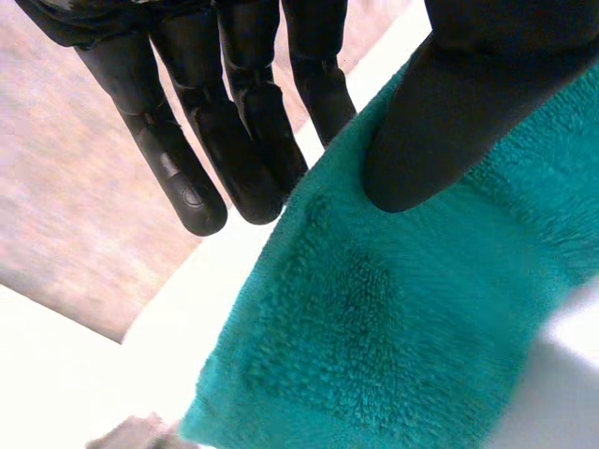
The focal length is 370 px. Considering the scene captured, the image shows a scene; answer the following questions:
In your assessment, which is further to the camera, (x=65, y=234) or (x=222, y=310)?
(x=65, y=234)

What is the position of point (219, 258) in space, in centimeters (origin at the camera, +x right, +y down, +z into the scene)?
(-12.6, 4.8, 57.4)

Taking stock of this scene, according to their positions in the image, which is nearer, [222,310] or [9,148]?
[222,310]

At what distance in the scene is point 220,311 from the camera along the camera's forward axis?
0.456m

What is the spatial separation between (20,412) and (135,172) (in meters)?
0.369

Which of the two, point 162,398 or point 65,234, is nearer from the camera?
point 162,398

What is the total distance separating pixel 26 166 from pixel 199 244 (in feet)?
0.972

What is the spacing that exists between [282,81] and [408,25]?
239mm

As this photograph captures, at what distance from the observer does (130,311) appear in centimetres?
68.5

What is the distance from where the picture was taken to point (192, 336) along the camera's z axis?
47.0 cm

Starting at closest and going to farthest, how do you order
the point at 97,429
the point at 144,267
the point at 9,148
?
the point at 97,429 → the point at 9,148 → the point at 144,267

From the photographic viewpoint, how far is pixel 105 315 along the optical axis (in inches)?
26.41

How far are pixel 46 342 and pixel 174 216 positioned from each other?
0.274m

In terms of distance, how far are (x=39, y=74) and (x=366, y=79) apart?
1.635 feet

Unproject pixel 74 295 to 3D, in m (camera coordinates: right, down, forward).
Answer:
(-0.398, 0.119, 0.643)

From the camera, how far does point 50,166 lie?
574 mm

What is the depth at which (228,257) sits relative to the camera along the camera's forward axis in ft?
1.804

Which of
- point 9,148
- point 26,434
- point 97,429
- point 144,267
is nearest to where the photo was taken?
point 26,434

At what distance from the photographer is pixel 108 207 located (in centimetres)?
62.0

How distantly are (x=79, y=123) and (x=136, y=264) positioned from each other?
252 mm

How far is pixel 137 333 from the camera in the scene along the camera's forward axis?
2.103 feet

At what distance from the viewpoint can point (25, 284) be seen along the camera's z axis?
0.610m

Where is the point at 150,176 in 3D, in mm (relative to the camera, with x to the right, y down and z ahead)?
(-258, -88, 629)
